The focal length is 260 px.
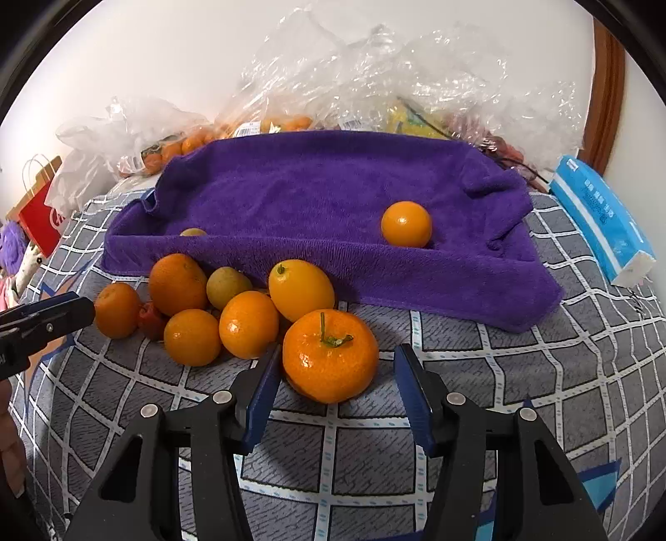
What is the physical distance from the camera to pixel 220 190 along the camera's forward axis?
0.802ft

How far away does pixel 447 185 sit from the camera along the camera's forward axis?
230 mm

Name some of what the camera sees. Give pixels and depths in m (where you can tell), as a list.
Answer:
- blue tissue pack (600, 221)
- stemmed mandarin (331, 355): 0.096 m

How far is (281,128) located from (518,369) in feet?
1.21

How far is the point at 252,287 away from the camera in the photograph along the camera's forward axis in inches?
5.97

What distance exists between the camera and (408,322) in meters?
0.14

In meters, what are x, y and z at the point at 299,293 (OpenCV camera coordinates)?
(-0.018, 0.005, 0.120)

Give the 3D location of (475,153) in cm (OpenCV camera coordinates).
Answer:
(15.0, -14.1, 22.4)

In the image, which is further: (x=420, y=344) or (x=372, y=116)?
(x=372, y=116)

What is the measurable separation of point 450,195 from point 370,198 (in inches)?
3.15

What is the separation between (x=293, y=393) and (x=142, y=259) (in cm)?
15.4

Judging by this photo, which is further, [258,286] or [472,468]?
[258,286]

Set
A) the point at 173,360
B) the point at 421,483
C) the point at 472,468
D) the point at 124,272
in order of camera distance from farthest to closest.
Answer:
the point at 124,272
the point at 173,360
the point at 421,483
the point at 472,468

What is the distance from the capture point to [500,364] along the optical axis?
0.11 metres

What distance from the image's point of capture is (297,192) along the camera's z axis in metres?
0.23

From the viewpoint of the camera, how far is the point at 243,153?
0.904 ft

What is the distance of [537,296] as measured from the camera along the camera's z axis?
0.12 metres

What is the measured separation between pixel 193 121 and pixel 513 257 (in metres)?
0.48
